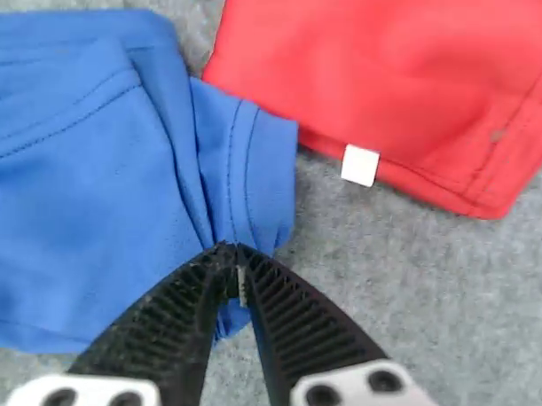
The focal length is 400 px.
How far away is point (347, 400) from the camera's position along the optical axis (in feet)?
0.24

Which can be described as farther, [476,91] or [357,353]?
[476,91]

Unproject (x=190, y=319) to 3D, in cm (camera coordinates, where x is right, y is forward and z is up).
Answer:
(-1.9, 9.6, -2.8)

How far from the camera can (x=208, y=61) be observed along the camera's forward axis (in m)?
0.17

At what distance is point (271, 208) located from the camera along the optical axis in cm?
15.1

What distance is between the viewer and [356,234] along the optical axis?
0.19 metres

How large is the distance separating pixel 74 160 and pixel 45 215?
0.071ft

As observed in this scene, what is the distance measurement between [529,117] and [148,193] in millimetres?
157

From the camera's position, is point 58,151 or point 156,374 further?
point 58,151

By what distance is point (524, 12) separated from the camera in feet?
0.54

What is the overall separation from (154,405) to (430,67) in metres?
0.15

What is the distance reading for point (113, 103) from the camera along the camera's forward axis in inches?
5.58

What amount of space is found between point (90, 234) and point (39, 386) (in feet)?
0.25

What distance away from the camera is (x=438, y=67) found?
0.17 m

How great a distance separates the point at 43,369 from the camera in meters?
0.15

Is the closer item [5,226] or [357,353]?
[357,353]

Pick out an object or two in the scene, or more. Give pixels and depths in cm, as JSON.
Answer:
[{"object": "blue shirt", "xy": [82, 170], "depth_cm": 14.1}, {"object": "folded red shirt", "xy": [383, 81], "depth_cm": 16.4}]

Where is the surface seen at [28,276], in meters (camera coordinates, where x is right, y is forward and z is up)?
(-0.086, 0.142, -0.026)
